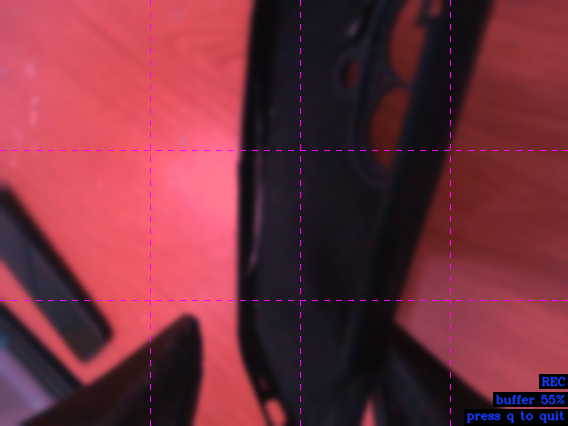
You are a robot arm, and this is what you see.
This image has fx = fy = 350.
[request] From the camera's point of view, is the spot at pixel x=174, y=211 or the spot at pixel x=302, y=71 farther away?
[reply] The spot at pixel x=174, y=211.
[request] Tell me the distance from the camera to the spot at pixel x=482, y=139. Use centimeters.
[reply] 9.2cm.
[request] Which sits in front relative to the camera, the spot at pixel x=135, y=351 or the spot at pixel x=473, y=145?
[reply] The spot at pixel x=135, y=351.
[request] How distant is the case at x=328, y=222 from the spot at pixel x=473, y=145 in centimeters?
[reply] 4.6cm.
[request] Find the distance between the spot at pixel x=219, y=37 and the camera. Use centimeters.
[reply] 12.3cm.
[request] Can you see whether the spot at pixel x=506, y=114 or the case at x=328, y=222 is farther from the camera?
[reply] The case at x=328, y=222.
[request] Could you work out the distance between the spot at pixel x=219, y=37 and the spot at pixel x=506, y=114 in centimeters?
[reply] 9.5cm.
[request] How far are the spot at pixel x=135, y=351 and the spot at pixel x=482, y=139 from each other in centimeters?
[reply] 9.8cm.
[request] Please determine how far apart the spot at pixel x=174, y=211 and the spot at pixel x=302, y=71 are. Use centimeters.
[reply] 9.8cm.
